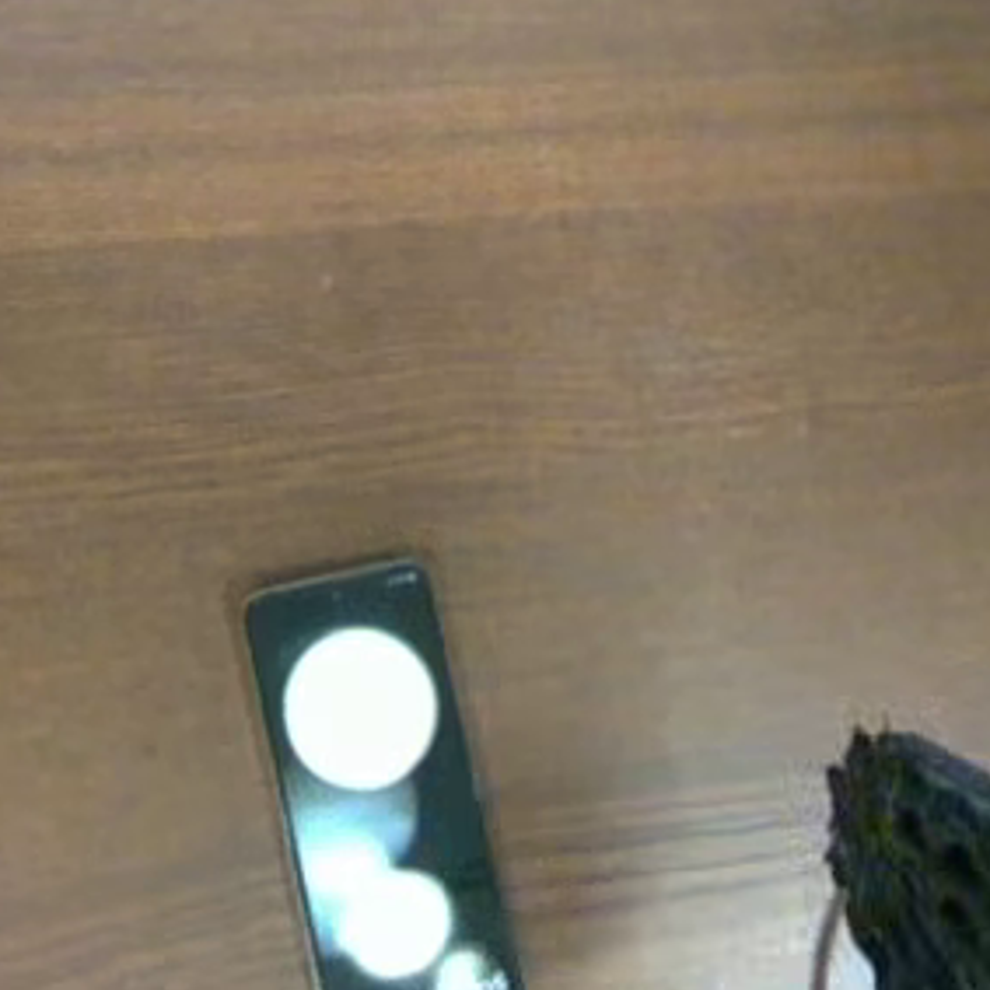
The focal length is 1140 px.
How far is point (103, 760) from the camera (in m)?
0.40
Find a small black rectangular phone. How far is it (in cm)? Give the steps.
Pixel: (407, 925)
Opposite edges: (284, 821), (475, 780)
Size in pixels = sqrt((475 - 284)^2 + (821 - 780)^2) = 195 px
Actual size ≈ 7.1 cm
Depth = focal length * actual size / size in pixels = 1140 * 7.1 / 195 = 41.5 cm
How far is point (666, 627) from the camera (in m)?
0.45
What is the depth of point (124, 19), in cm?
47.3
